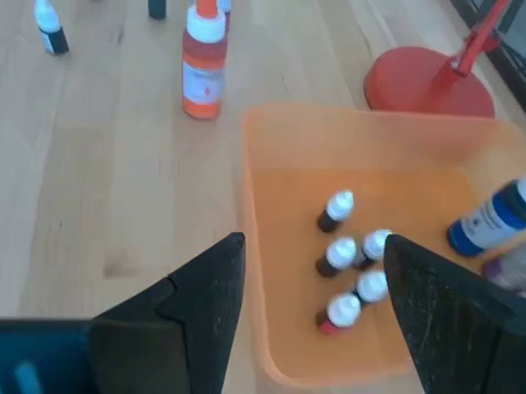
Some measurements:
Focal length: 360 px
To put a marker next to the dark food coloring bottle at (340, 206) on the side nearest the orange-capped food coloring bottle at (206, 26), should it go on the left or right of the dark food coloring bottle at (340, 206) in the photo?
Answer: left
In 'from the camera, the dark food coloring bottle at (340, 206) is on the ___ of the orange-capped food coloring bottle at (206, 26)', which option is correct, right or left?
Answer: right
